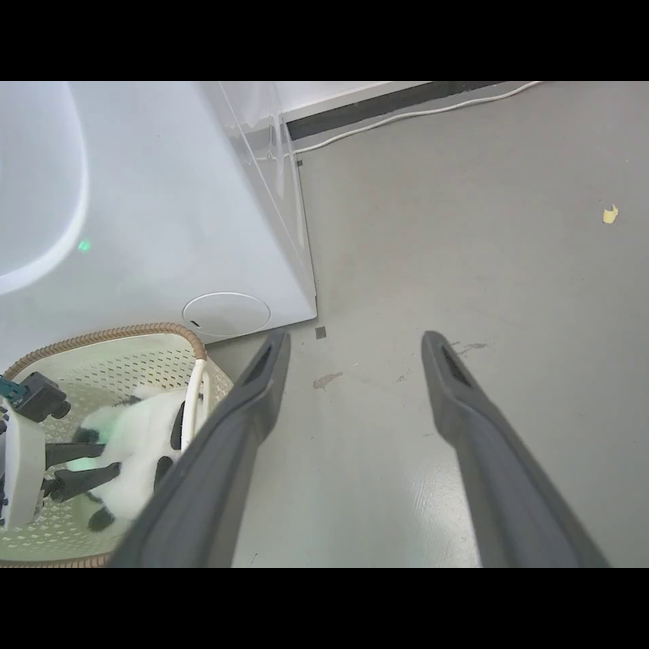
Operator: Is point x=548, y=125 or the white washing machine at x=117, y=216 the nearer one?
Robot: the white washing machine at x=117, y=216
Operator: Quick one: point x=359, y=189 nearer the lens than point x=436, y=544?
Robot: no
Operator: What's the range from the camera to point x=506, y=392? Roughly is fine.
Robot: 16 inches
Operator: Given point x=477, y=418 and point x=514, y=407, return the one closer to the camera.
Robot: point x=477, y=418
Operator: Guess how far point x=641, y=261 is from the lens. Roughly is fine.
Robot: 18 inches
